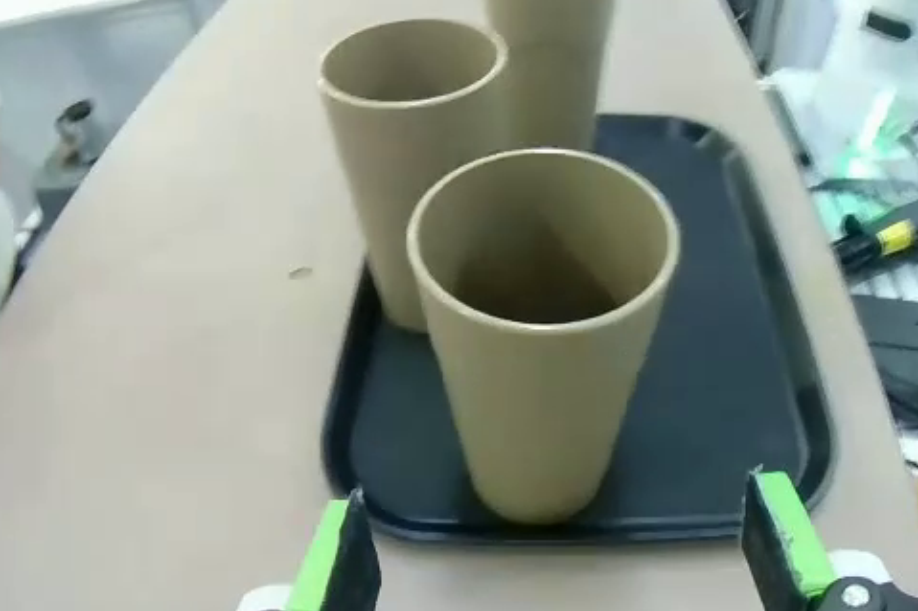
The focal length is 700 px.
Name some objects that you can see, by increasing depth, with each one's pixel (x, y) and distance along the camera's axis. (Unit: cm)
- brown cup: [409, 104]; 27.2 cm
- brown cup: [543, 276]; 29.2 cm
- black tray: [725, 389]; 37.3 cm

